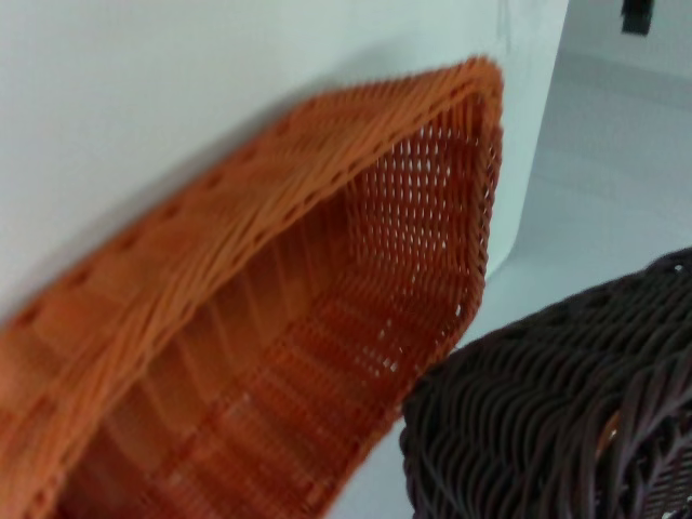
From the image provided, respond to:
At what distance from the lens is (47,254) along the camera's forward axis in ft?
0.831

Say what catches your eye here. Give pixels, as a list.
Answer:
- brown basket (562, 411)

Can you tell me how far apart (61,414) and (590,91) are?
1.207 metres

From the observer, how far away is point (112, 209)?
0.271 meters

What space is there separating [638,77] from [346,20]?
3.151ft

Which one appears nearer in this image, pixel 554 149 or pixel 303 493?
pixel 303 493

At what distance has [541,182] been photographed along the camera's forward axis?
0.935m

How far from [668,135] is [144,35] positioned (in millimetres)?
1011

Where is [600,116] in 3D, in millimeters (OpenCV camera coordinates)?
(422, -247, 1126)

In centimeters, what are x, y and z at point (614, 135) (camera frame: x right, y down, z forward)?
(42.0, -20.2, 106.2)

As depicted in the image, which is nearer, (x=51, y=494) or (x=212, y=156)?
(x=51, y=494)

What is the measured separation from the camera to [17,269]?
0.245 metres

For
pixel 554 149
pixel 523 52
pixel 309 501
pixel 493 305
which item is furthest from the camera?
pixel 554 149

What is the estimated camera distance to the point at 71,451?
18.1 centimetres

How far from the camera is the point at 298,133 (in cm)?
29.4

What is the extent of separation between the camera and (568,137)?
41.52 inches

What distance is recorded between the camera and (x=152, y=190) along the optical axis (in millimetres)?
285

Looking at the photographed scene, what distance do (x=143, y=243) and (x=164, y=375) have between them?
0.288 ft
